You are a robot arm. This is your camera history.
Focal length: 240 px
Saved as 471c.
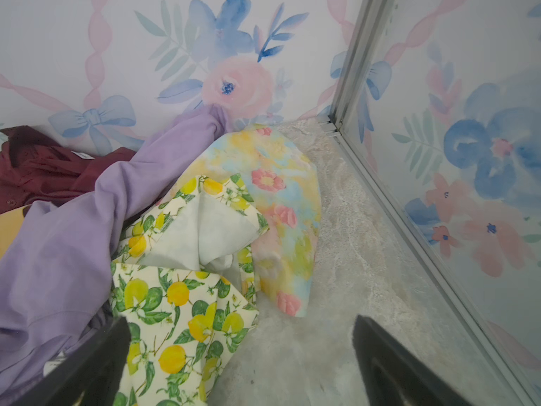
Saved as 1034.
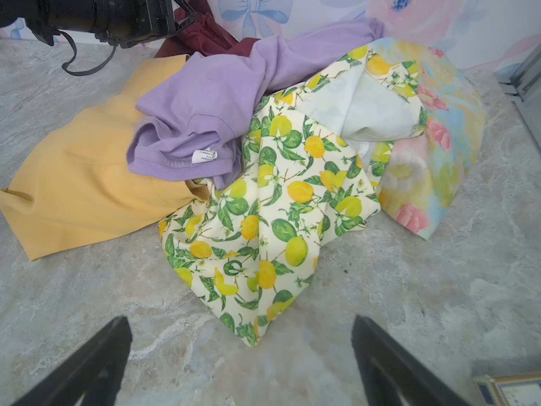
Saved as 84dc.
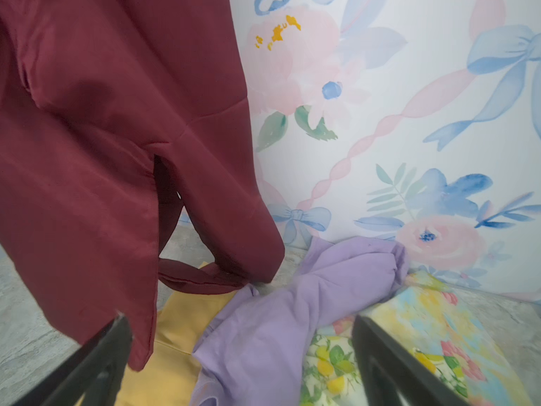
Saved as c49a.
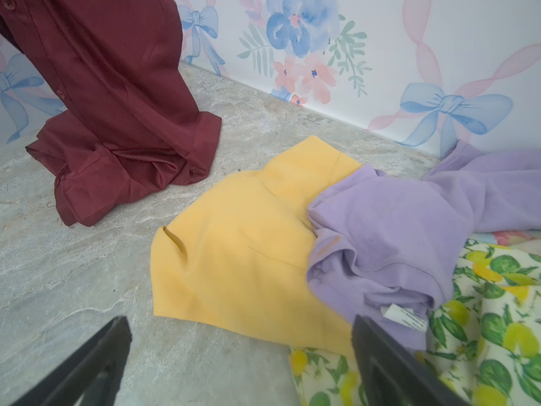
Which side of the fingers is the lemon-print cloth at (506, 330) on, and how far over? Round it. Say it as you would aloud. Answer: right twenty centimetres
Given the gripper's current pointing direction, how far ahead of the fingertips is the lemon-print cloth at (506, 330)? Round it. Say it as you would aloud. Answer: five centimetres
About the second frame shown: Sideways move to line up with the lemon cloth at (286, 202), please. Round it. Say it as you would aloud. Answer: right four centimetres
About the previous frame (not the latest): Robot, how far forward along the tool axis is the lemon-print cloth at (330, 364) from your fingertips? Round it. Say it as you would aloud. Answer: thirteen centimetres
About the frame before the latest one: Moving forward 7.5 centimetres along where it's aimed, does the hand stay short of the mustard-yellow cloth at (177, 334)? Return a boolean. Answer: true
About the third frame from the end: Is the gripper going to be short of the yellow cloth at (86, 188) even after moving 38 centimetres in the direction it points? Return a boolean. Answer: false
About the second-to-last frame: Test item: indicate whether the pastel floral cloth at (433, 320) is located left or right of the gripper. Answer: right
